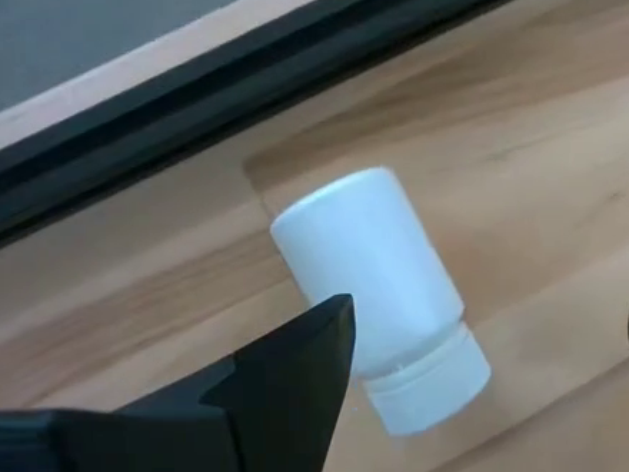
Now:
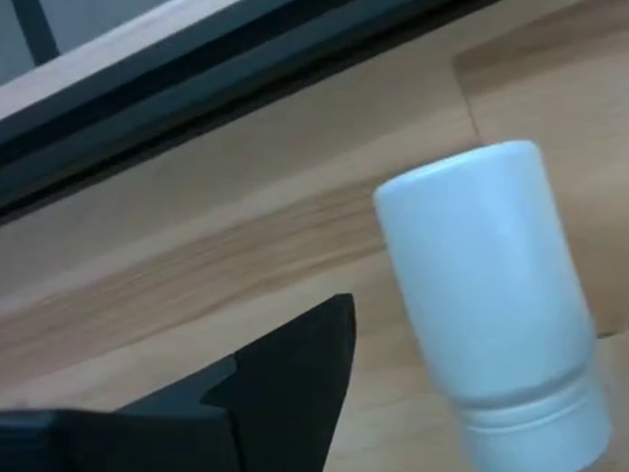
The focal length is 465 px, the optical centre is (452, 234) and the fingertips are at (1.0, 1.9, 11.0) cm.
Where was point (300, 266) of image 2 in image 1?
[127, 345]
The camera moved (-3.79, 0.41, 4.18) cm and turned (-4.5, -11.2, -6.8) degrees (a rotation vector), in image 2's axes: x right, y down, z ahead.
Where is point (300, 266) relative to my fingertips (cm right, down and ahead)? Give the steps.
Same point in image 1: (127, 345)
Lens distortion: too large to triangulate
Depth: about 14.1 cm
Right of the camera = (x - centre x) * depth / focal length = (300 - 452) * 14.1 / 465 = -4.6 cm
Down from the camera = (y - centre y) * depth / focal length = (266 - 234) * 14.1 / 465 = 1.0 cm
Offset = (right, down, depth) - fingertips = (-4.6, 1.0, 14.1) - (1.0, 1.9, 11.0) = (-5.6, -0.9, 3.1) cm
Would closing now pinch that exact spot? no
